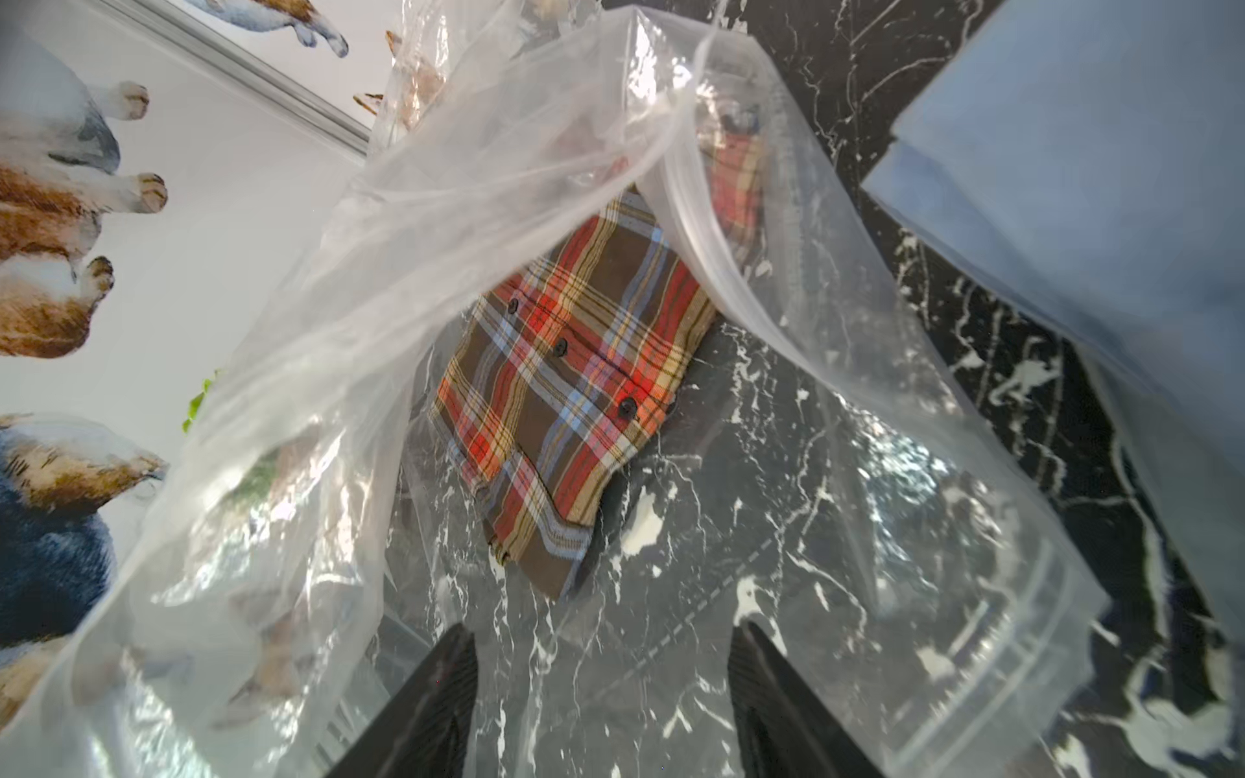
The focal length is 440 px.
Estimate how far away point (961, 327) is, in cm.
18.4
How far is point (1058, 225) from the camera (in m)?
0.116
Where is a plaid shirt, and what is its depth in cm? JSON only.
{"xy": [581, 338], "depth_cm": 29.3}
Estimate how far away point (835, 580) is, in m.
0.198
